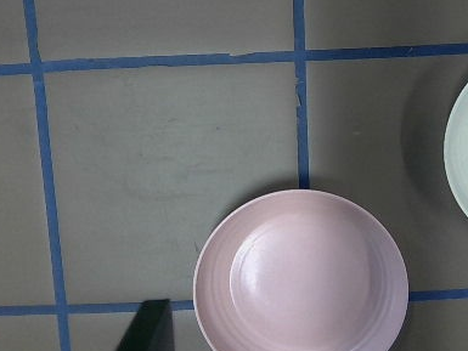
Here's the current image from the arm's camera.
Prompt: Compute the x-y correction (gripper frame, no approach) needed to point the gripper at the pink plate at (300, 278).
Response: 0.4 inches to the left / 5.9 inches down

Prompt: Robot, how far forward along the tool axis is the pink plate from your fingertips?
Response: 14.8 inches

